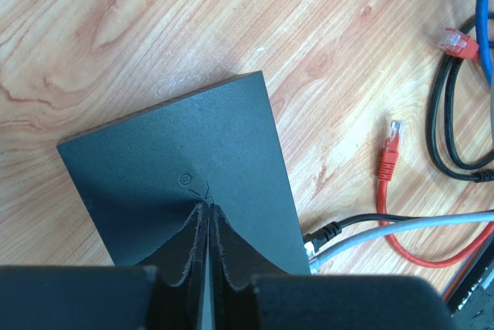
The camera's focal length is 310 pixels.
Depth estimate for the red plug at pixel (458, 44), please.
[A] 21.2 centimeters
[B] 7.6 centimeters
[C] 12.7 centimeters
A
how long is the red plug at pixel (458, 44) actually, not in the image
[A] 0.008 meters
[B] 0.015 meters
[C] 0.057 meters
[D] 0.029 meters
D
